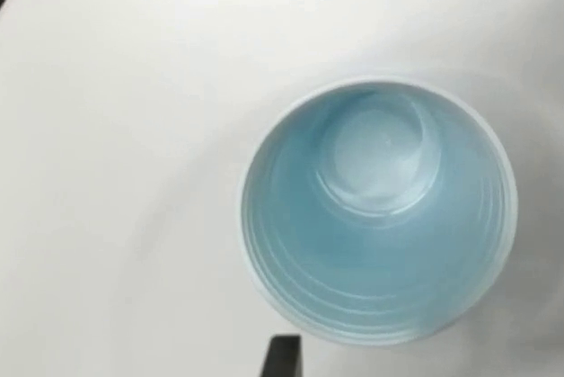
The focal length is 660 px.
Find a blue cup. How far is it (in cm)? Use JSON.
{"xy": [381, 201], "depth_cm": 33.2}
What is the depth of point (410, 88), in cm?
21.9
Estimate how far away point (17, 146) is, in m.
0.33
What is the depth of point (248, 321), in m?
0.37
